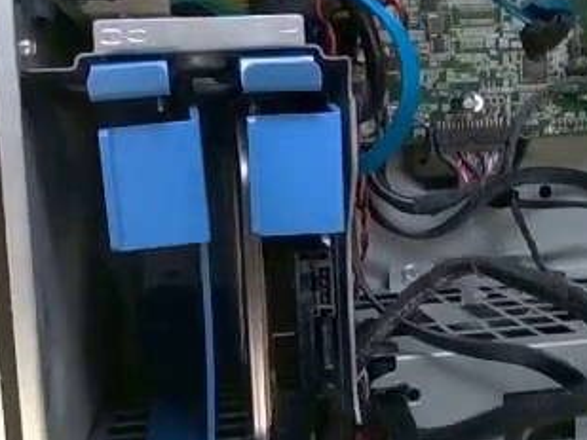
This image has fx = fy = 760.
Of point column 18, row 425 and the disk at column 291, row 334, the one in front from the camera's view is point column 18, row 425.
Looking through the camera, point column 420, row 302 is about 28.1 cm away.
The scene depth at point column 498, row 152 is 31.4 cm.
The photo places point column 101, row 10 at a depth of 18.4 cm.
